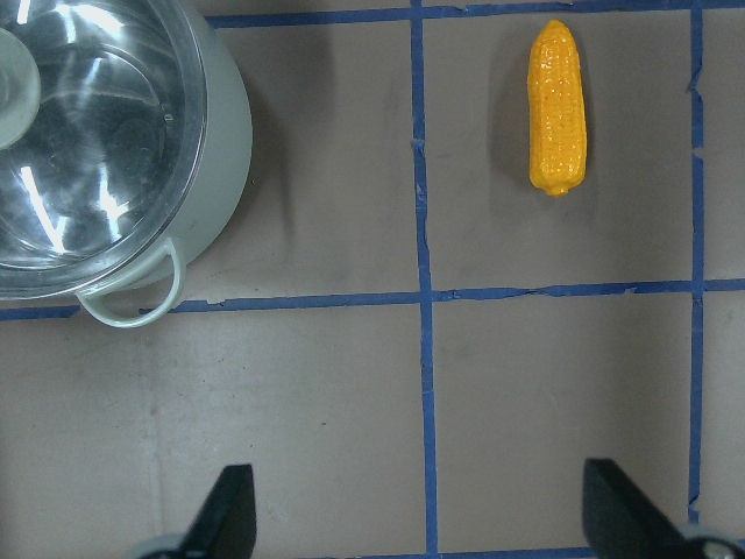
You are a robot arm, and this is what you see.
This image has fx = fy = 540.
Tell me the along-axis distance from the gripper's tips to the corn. About 10.9 inches along the axis.
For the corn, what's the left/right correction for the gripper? Maybe 5.1 inches to the right.
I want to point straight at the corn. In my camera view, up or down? Head up to aim at the corn.
